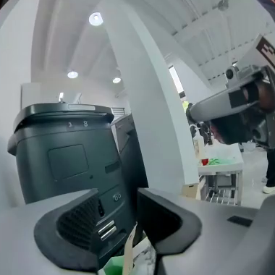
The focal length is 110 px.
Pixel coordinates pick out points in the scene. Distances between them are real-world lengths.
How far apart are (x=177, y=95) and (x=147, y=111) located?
0.619ft

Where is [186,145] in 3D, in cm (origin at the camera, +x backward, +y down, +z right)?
(-54.5, 4.2, 24.7)

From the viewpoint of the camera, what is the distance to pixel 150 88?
21.21 inches

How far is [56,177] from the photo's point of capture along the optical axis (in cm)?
33.0

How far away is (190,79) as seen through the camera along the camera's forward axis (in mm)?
4325

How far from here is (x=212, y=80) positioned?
3.867 meters

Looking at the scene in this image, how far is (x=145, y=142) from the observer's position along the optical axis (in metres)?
0.633

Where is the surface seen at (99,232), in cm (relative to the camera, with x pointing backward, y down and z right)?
(-39.6, 44.4, -15.7)

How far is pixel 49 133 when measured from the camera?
1.136ft

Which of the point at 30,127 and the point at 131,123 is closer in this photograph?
the point at 30,127

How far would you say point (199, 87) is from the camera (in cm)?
418.8

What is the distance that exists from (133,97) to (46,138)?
0.509 meters

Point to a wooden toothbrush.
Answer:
(128, 253)

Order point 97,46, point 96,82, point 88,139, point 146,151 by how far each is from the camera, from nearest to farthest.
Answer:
point 88,139
point 146,151
point 97,46
point 96,82

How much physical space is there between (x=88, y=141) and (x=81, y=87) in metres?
5.937

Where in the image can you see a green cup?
[114,271]

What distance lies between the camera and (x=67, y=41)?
2559 mm

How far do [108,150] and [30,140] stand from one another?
1.217 feet

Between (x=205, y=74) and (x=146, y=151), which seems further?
(x=205, y=74)
